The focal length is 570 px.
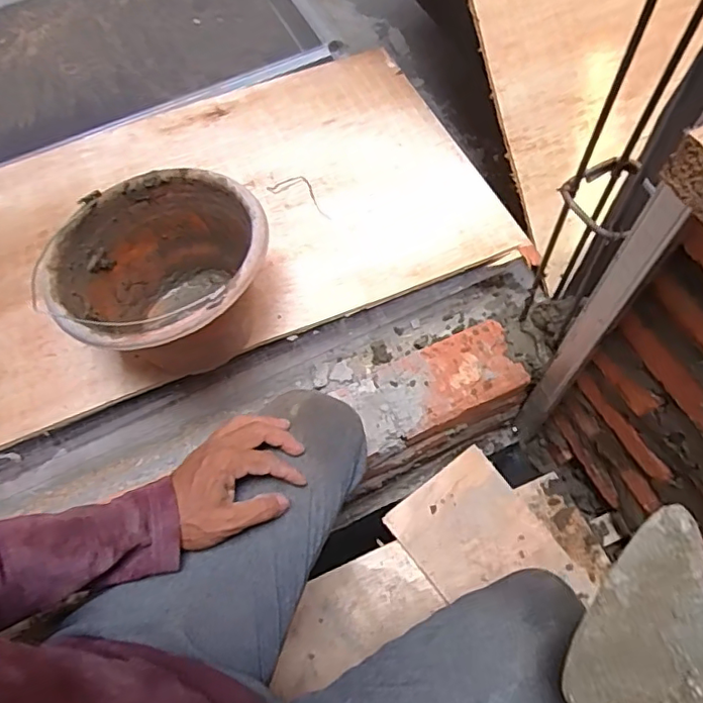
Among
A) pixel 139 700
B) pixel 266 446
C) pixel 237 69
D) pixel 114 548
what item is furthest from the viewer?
pixel 237 69

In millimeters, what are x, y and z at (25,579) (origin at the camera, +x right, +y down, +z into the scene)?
(-245, 171, 429)

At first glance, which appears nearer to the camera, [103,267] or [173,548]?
[173,548]

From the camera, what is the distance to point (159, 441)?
2.580 feet

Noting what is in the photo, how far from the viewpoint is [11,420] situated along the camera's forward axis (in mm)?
728

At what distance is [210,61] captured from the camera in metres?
1.034

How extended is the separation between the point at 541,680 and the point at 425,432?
310mm

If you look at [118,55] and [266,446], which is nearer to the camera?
[266,446]

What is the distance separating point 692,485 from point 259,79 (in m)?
0.911

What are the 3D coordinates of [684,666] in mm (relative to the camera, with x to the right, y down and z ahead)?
(212, 201, 363)

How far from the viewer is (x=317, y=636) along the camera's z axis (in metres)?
0.733

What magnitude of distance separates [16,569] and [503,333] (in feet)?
1.959

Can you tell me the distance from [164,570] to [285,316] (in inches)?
15.72

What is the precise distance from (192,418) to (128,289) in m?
0.194

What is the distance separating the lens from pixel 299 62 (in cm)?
102.8

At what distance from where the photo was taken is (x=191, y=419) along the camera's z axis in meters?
0.791

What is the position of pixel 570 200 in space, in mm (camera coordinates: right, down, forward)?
(215, -149, 562)

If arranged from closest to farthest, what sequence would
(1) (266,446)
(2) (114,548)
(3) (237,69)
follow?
(2) (114,548), (1) (266,446), (3) (237,69)

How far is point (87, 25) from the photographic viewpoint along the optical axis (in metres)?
1.056

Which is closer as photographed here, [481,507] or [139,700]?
[139,700]

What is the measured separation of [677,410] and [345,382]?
0.422 meters

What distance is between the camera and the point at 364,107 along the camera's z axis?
0.961 metres

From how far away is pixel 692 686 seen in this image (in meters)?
0.359
